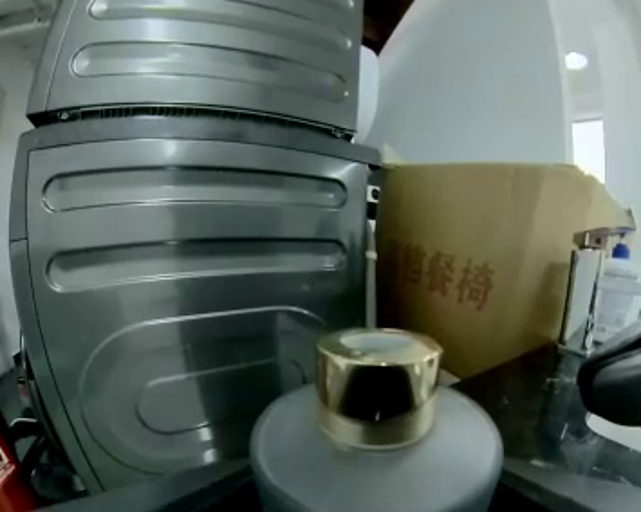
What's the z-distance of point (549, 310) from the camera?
Depth: 0.34 metres.
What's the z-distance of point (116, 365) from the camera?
Depth: 0.30 metres.
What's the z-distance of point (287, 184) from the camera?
Depth: 0.40 metres.
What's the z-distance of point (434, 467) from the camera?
Depth: 0.06 metres.
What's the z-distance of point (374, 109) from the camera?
Depth: 1.69 metres.
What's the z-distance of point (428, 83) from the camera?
Depth: 1.29 metres.
